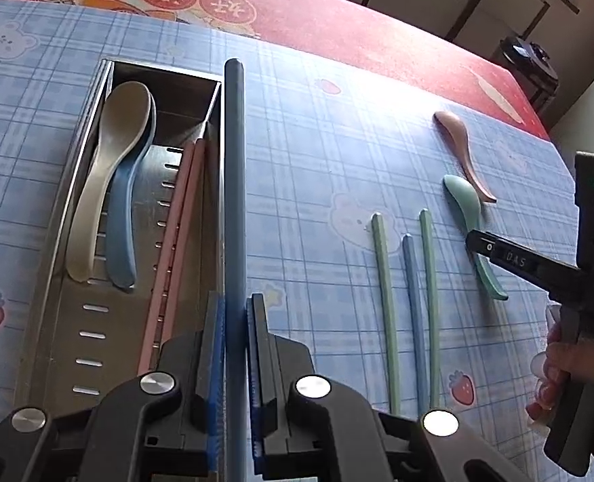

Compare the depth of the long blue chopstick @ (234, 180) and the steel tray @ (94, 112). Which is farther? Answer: the steel tray
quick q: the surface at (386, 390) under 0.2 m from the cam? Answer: no
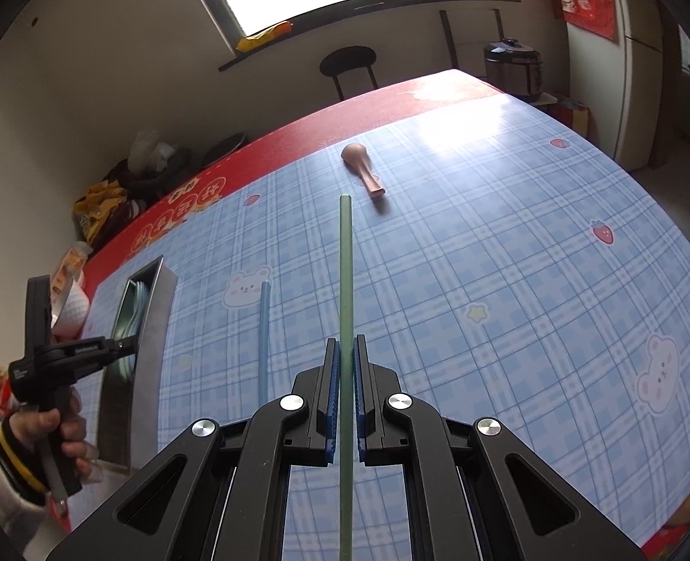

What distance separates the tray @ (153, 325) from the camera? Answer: 0.278 m
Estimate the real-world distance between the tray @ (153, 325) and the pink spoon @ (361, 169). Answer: 0.315 m
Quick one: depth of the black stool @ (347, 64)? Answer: 0.920 m
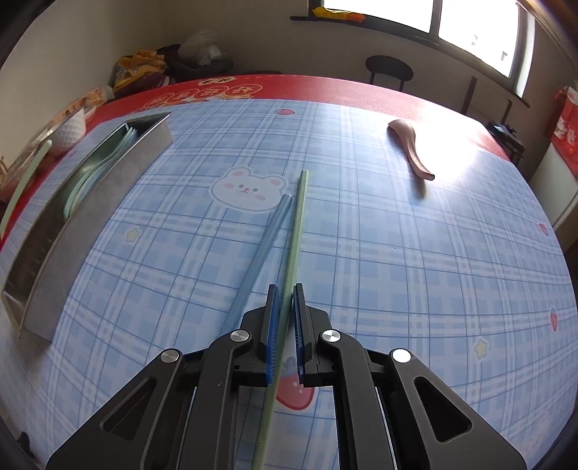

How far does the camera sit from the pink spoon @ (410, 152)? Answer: 0.217 m
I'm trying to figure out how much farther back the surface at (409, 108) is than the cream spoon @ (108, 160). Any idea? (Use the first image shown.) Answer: 0.222 m
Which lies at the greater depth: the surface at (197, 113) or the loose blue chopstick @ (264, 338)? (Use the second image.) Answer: the surface at (197, 113)
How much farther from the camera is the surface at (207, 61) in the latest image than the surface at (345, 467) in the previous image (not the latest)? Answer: 0.658 m
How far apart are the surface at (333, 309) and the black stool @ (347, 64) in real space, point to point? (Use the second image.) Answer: 1.145 m
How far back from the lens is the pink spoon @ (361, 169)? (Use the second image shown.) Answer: 0.327 m
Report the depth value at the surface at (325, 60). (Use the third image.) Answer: 0.876 m
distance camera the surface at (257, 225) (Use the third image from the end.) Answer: 0.284 m
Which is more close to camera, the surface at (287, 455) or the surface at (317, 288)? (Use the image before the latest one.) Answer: the surface at (287, 455)
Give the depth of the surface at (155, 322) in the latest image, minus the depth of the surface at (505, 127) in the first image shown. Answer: -0.448 m
